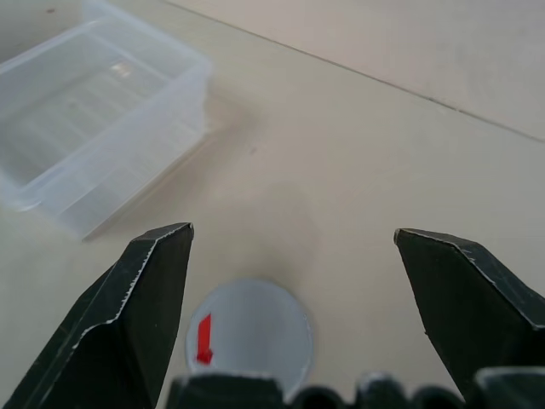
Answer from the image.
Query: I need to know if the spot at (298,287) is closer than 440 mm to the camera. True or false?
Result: True
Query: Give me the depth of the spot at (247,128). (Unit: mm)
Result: About 274 mm
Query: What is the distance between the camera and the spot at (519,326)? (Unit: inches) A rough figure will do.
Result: About 2 in
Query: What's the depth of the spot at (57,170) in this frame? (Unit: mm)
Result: About 172 mm
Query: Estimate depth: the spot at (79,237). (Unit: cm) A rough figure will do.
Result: About 21 cm
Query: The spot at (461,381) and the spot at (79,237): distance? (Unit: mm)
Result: About 210 mm
